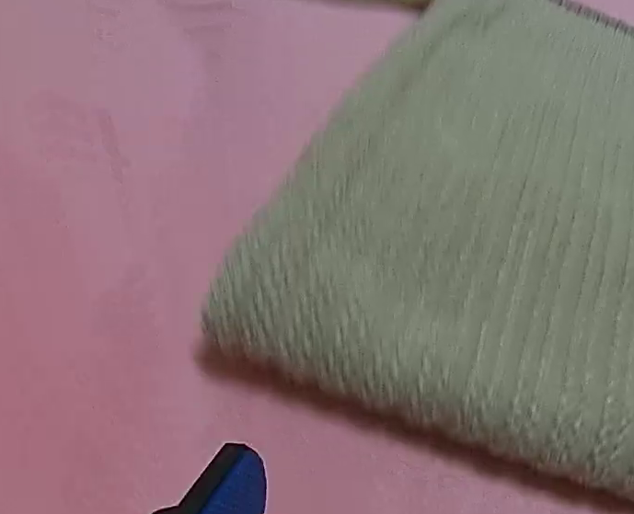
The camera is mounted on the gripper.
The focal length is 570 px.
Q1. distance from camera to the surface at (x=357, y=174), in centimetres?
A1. 21.9

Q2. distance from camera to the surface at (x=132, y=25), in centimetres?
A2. 32.9

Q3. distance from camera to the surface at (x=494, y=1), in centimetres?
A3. 31.8

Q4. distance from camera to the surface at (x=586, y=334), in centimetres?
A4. 17.8

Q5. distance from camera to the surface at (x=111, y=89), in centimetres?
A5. 29.0

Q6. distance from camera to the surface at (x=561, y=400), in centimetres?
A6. 16.2

